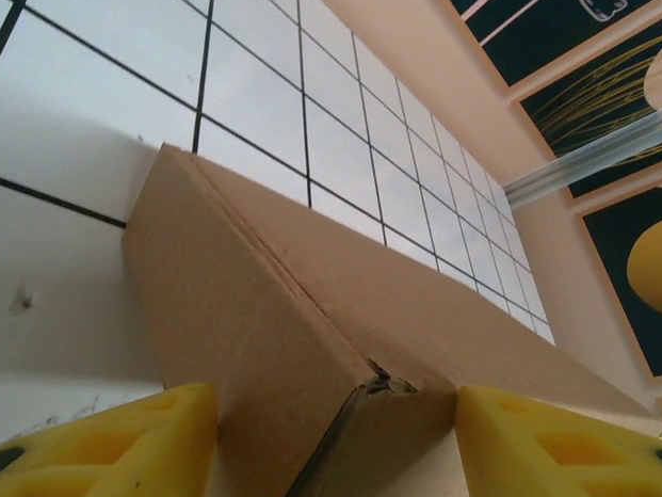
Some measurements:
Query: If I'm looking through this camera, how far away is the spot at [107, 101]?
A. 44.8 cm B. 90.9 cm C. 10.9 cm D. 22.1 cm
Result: D
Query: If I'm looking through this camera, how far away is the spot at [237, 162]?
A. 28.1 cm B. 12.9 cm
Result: A
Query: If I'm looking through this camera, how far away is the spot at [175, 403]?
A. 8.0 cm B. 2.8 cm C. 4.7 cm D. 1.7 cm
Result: A
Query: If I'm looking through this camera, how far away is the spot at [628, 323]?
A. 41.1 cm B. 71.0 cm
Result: B
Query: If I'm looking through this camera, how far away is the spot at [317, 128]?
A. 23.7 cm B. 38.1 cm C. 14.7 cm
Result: B
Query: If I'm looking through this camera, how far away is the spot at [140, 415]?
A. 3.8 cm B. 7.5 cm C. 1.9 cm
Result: B
